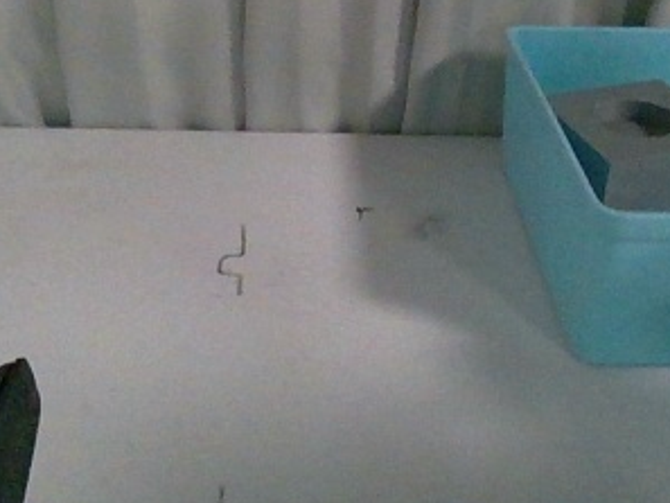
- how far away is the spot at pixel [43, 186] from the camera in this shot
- 61.4 cm
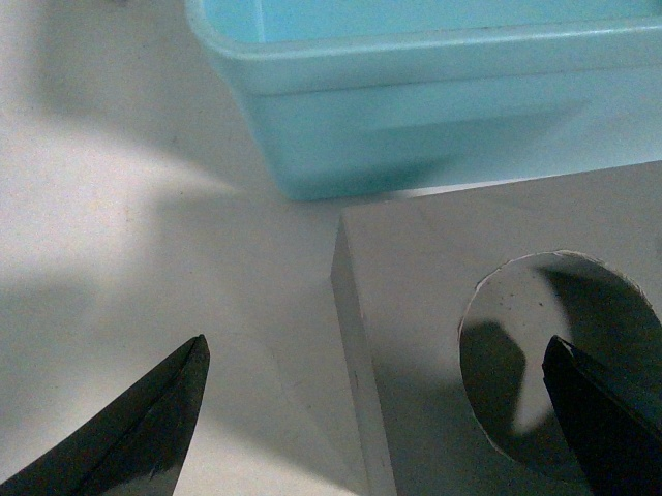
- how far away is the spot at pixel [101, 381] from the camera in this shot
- 16.3 cm
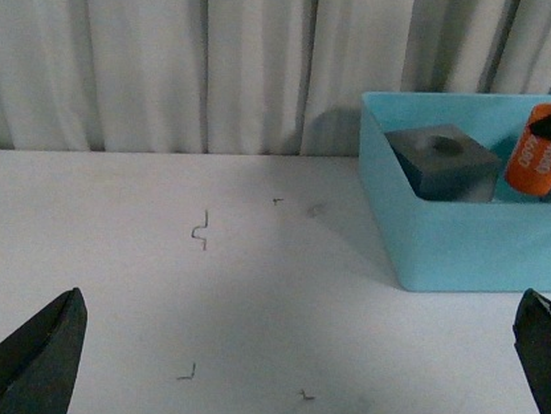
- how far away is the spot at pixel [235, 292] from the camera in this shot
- 48.2 cm
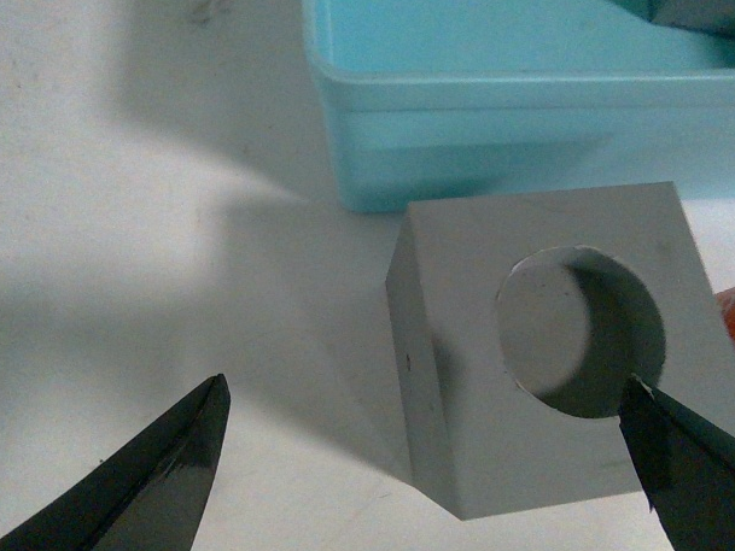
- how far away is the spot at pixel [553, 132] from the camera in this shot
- 16.6 cm
